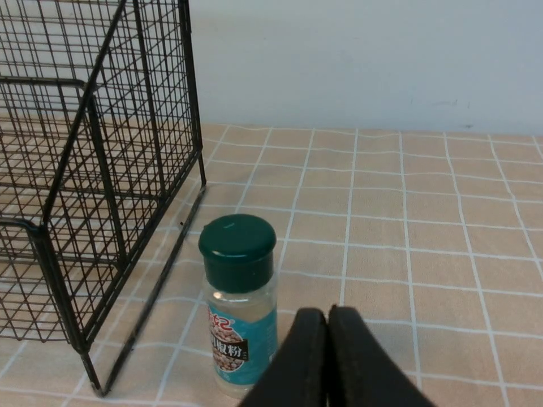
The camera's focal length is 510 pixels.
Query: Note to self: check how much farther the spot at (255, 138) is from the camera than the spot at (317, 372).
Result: 19.4 inches
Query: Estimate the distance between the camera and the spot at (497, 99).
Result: 21.2 inches
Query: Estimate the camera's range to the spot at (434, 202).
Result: 17.9 inches
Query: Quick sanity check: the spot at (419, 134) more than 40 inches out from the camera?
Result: no
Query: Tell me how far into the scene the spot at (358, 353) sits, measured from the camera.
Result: 3.5 inches
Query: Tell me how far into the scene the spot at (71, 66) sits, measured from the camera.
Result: 22.9 inches
